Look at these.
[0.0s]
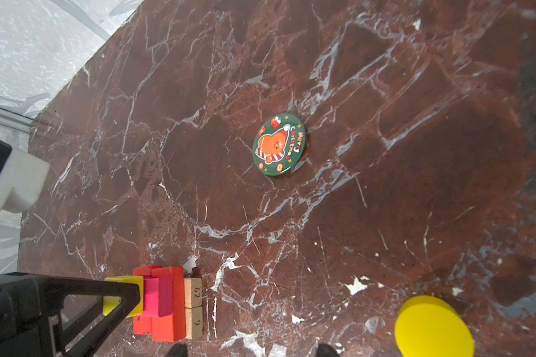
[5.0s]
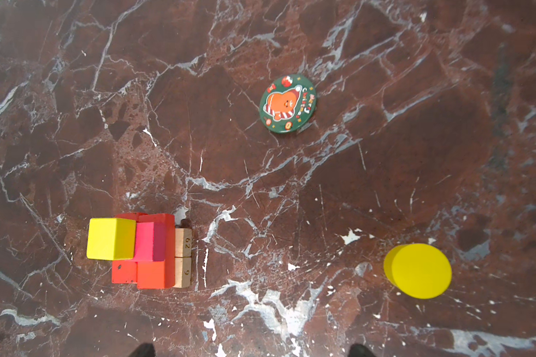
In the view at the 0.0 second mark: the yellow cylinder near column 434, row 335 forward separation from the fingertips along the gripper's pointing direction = 17 mm
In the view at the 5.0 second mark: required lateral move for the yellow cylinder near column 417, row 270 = Right
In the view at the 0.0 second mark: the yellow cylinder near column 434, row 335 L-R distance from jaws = Right: 89 mm
